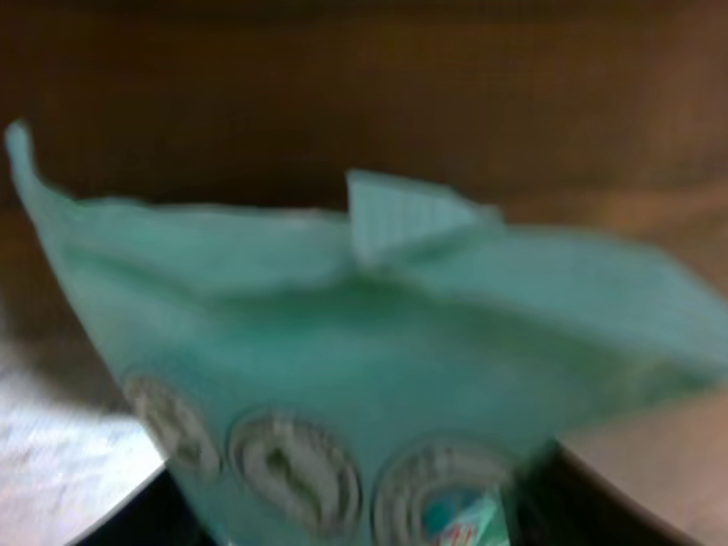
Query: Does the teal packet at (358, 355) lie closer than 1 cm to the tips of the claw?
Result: no
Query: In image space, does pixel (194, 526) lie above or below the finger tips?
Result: below
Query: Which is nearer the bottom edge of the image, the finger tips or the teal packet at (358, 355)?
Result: the finger tips
